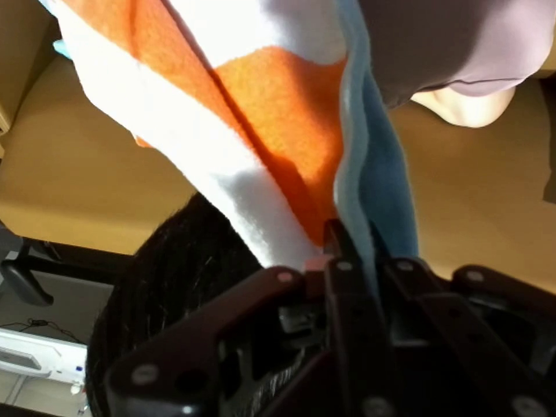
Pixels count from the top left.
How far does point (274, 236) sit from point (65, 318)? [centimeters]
233.2

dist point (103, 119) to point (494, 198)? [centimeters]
79.3

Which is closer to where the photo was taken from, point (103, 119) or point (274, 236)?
point (274, 236)

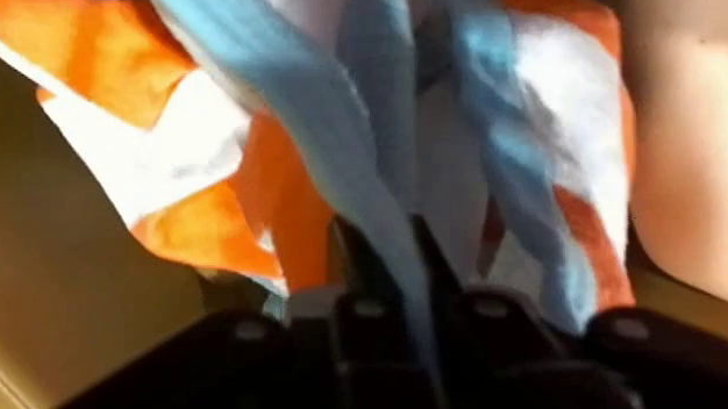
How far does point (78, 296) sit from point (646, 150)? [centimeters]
34.7

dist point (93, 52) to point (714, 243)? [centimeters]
36.0

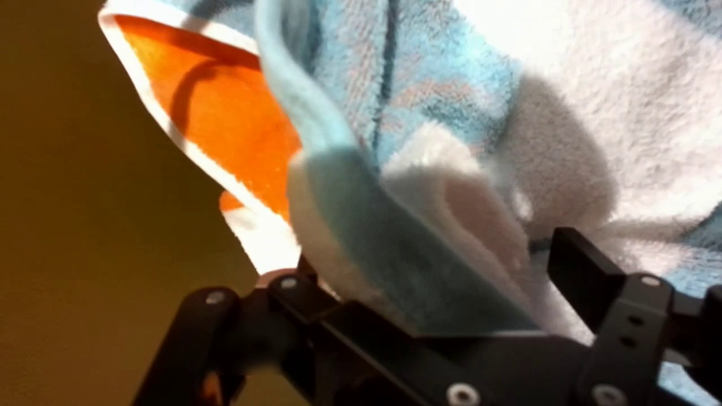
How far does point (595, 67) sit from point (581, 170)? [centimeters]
4.0

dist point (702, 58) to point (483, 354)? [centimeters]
13.2

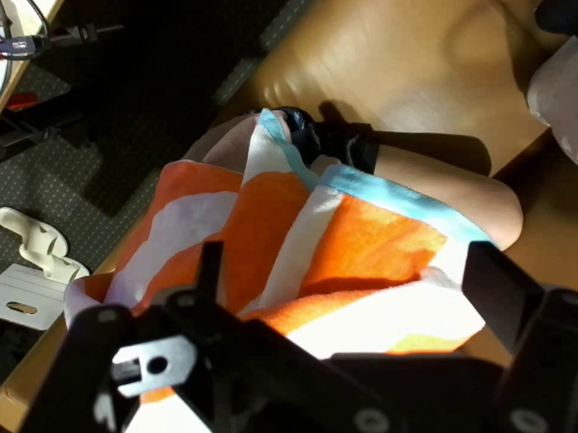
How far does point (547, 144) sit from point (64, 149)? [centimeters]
133.6

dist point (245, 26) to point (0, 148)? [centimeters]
81.9

